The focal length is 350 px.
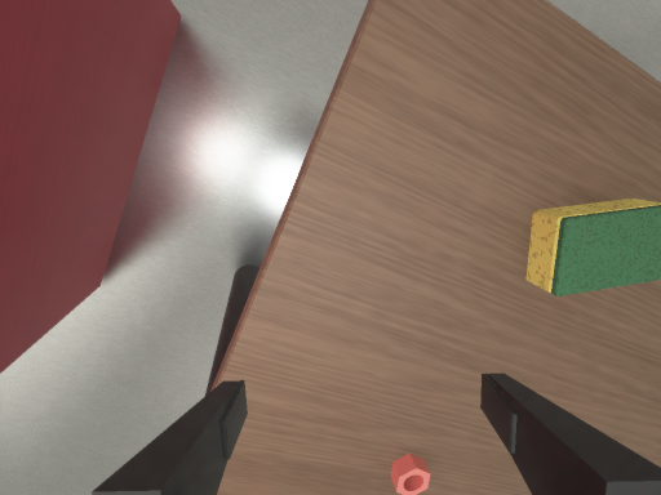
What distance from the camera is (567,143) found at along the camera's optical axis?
27.6 cm

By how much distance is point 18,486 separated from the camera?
1.07m

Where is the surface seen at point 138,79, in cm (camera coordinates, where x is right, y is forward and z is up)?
(-38.2, 69.1, 33.5)

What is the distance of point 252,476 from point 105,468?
1128 mm

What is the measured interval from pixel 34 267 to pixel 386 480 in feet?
2.02

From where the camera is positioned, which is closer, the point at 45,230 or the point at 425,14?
the point at 425,14

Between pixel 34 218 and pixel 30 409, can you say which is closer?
pixel 34 218

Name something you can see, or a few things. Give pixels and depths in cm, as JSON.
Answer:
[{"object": "sponge", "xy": [595, 246], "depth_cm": 26.6}, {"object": "nut", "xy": [406, 469], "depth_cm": 33.2}]

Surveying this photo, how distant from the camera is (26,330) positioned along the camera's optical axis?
2.028ft

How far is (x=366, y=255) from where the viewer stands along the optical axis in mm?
274

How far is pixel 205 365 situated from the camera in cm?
105.8

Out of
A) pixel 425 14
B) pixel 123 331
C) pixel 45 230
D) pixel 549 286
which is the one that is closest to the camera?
pixel 425 14

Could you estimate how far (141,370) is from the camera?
40.40 inches

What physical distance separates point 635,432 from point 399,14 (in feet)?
1.65

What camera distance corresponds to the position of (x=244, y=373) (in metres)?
0.29

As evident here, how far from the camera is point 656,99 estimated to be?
27.8cm

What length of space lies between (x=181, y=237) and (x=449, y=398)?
2.658 feet

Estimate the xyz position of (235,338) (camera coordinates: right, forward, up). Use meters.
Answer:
(-0.076, 0.278, -0.073)
